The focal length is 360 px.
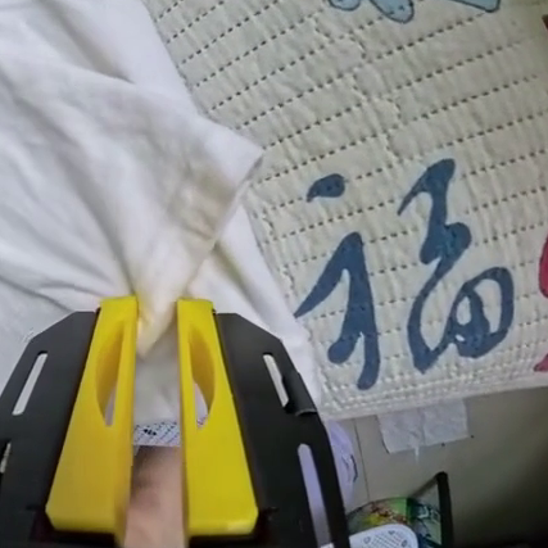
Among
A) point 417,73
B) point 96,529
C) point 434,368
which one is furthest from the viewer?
point 434,368

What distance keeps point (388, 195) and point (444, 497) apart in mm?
882

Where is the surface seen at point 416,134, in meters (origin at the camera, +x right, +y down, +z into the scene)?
(0.056, -0.052, 0.132)

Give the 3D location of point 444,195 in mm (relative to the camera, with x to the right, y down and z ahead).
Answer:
(67, -30, 136)

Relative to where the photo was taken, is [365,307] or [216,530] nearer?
[216,530]

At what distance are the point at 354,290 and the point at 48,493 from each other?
13.4cm

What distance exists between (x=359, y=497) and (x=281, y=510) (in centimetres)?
98.5

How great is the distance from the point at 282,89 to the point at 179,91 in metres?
0.045

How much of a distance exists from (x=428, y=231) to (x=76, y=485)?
14.2cm

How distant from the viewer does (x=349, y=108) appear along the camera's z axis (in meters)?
0.136

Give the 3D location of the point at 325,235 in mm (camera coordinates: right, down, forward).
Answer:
(22, -16, 155)

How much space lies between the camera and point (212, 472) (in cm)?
6.3

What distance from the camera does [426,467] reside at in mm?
781

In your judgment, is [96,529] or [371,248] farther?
[371,248]

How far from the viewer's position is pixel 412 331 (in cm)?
15.4

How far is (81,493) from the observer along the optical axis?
52 millimetres

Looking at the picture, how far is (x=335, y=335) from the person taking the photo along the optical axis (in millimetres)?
164

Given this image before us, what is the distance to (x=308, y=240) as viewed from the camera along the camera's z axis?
6.19 inches

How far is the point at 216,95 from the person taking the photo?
5.77 inches

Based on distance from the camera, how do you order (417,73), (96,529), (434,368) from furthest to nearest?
1. (434,368)
2. (417,73)
3. (96,529)

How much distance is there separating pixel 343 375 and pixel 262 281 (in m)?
0.059

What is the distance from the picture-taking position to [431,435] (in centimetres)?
75.2
